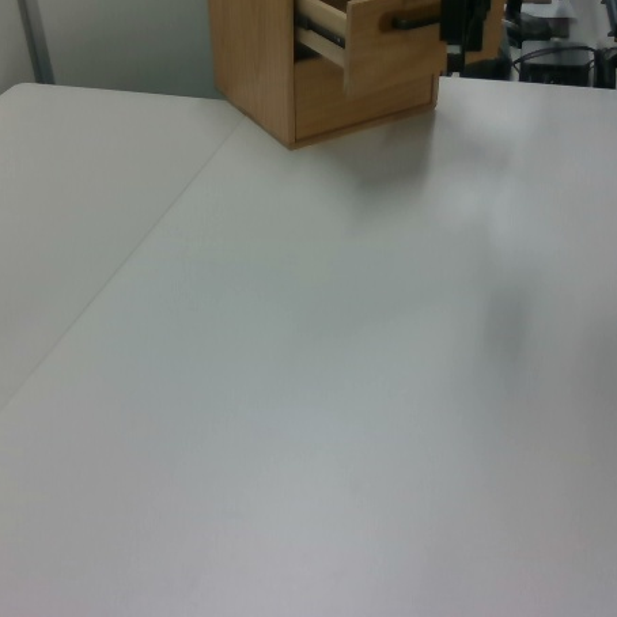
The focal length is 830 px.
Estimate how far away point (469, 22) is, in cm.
100.9
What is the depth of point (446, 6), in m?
0.982
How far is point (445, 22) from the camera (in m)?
0.992
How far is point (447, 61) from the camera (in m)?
1.033
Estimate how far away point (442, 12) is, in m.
0.988
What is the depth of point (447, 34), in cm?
100.0
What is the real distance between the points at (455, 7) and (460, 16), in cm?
1.2
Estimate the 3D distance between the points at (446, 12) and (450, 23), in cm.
3.4
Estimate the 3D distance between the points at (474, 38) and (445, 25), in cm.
11.7
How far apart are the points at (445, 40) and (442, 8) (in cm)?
3.7
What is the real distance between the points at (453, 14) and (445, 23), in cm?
1.7
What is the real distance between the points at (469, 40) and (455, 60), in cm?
9.4
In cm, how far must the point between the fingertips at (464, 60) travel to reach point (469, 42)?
4.2
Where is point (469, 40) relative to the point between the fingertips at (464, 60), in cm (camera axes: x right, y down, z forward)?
1.4, -3.4, 2.3
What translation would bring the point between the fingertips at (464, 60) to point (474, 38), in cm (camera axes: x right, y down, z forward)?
2.0, -3.4, 1.9
